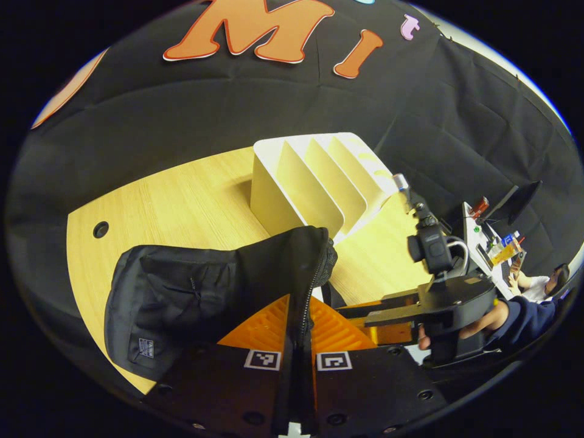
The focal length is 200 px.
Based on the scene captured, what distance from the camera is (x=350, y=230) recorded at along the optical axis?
18.96 inches

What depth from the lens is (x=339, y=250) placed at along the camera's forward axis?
1.593 feet

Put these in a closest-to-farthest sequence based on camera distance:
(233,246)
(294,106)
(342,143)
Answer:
(233,246) < (342,143) < (294,106)

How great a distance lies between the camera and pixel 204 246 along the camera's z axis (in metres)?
0.403

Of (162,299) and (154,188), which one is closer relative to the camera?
(162,299)

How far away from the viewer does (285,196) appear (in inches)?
13.38

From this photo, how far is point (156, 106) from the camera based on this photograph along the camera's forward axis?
29.8 cm

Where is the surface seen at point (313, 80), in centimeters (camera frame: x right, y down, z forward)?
(6.7, -52.8, 49.4)

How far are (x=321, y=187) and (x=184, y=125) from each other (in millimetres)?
414

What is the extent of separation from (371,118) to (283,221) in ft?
3.209

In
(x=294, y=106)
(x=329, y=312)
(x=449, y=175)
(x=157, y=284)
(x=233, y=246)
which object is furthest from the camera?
(x=449, y=175)

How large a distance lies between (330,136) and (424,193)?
3.172ft

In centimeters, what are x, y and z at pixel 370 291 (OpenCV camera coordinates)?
(19.7, 20.4, 42.9)

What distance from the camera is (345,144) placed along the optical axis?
1.682 ft

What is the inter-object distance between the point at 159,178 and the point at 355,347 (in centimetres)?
63.8

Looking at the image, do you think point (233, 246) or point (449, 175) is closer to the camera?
point (233, 246)

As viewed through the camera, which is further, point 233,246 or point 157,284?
point 233,246

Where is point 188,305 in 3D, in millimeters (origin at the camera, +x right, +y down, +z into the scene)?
(-180, 167, 272)

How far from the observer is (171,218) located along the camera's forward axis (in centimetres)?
42.3

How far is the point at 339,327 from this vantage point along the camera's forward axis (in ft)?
0.300

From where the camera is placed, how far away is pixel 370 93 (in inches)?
27.29

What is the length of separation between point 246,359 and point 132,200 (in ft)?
1.887

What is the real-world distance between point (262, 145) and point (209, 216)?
0.234 metres
